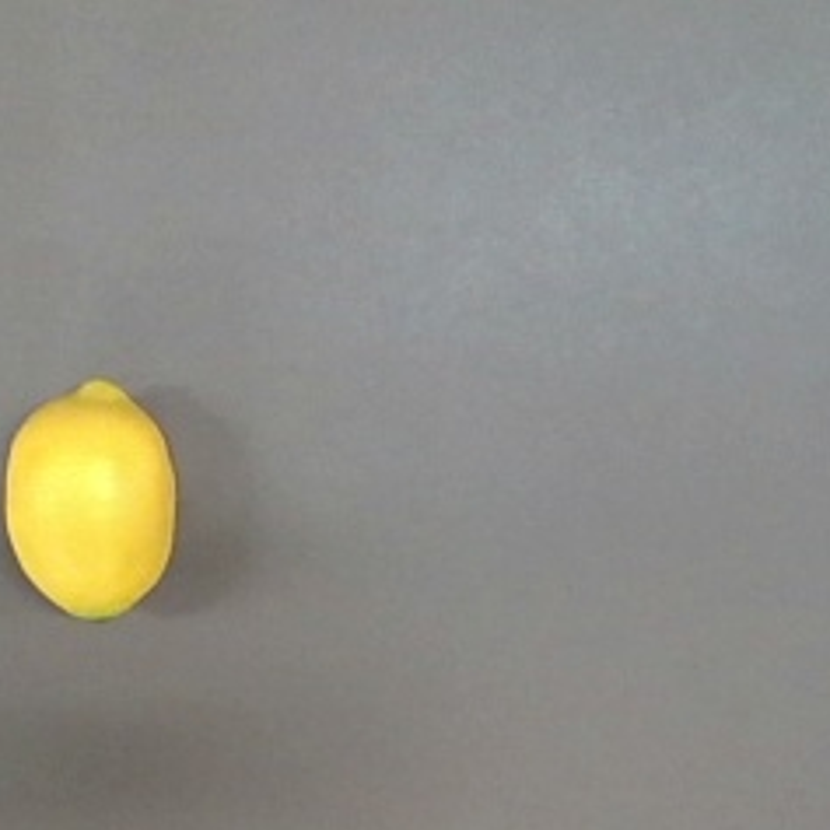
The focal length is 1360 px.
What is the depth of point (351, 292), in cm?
54.2
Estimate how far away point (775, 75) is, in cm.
52.2
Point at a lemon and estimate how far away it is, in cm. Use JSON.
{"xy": [85, 467], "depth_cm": 49.4}
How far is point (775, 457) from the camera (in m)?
0.547
